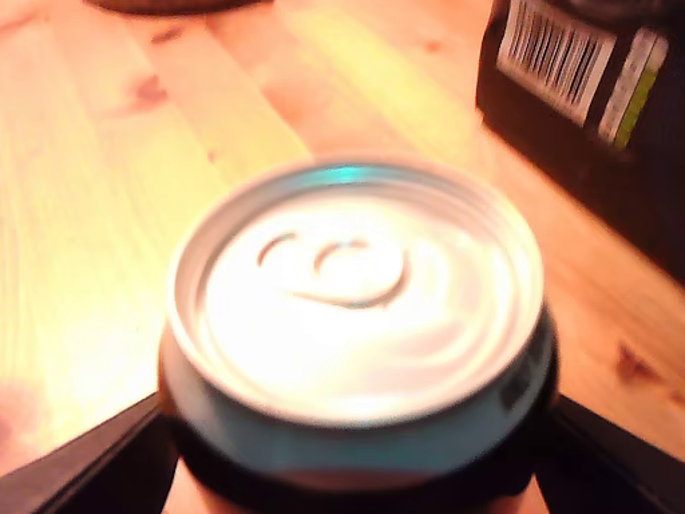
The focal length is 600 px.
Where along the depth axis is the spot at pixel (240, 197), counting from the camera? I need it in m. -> The spot at pixel (240, 197) appears at a camera distance of 0.106 m.
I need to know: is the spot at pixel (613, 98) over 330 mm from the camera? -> no
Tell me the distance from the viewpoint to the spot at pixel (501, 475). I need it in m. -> The distance between the lens and the spot at pixel (501, 475) is 0.089 m.
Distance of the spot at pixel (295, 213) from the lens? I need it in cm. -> The spot at pixel (295, 213) has a depth from the camera of 10.5 cm.
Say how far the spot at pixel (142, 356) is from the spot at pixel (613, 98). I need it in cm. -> Going straight from the spot at pixel (142, 356) to the spot at pixel (613, 98) covers 20.0 cm.
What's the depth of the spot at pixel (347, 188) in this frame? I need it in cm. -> The depth of the spot at pixel (347, 188) is 11.0 cm.
